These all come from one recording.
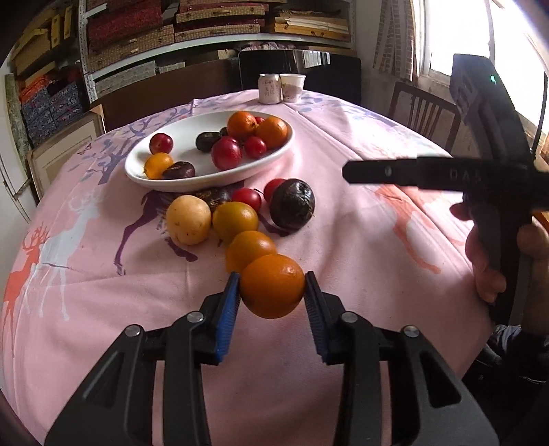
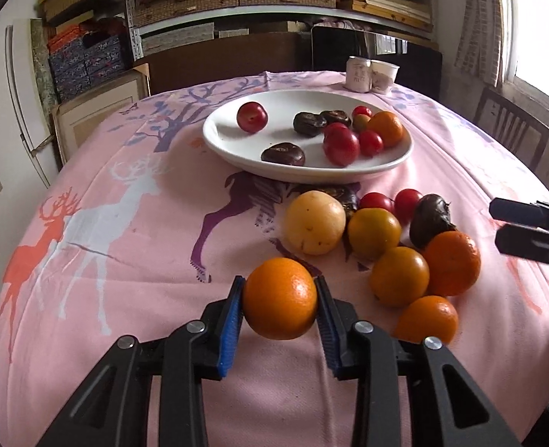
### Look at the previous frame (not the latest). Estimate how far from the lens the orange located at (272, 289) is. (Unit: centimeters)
Its depth is about 10.1 cm.

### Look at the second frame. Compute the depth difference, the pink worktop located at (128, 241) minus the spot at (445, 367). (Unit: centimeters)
About 13.1 cm further away.

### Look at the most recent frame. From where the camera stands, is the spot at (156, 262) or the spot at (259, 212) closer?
That would be the spot at (156, 262).

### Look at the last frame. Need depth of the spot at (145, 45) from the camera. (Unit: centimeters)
The depth is 84.3 cm.

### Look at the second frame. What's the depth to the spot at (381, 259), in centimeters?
13.1 cm or so.

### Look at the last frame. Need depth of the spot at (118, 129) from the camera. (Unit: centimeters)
Maybe 38.4 cm.

